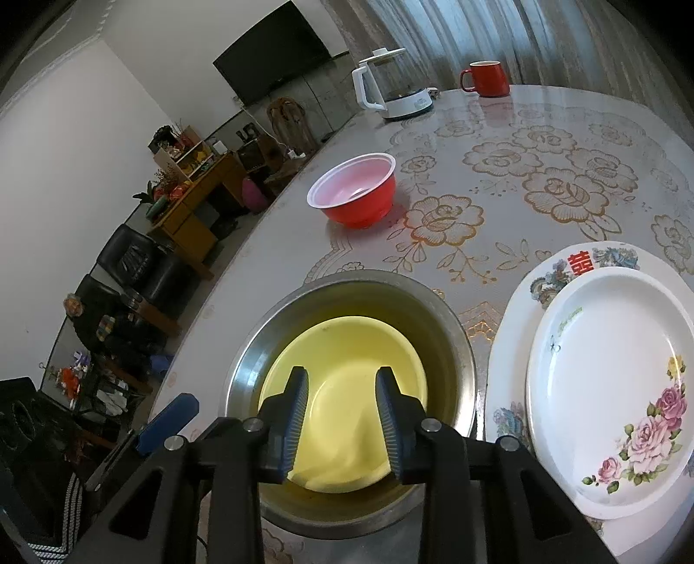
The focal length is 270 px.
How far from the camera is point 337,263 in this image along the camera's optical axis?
11.50 inches

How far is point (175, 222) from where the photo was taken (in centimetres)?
209.8

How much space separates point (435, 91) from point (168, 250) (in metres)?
2.63

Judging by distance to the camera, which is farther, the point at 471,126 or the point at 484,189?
the point at 471,126

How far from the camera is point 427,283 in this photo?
0.22m

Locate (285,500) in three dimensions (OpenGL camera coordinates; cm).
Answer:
(-3.3, -11.6, -12.3)

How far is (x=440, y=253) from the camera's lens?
23.3cm

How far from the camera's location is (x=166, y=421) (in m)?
0.14

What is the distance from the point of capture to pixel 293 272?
1.050ft

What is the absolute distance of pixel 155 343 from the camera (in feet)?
6.29

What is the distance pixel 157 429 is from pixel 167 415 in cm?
1.3

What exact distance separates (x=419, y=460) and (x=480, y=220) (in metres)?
0.24

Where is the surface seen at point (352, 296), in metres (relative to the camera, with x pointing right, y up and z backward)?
(0.008, 0.005, -0.191)

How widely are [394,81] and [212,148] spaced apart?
85.54 inches

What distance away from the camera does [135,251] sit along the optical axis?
6.717 ft

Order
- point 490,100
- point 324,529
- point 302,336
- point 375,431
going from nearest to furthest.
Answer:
point 324,529 < point 375,431 < point 302,336 < point 490,100

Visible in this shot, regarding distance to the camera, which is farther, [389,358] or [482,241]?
[482,241]
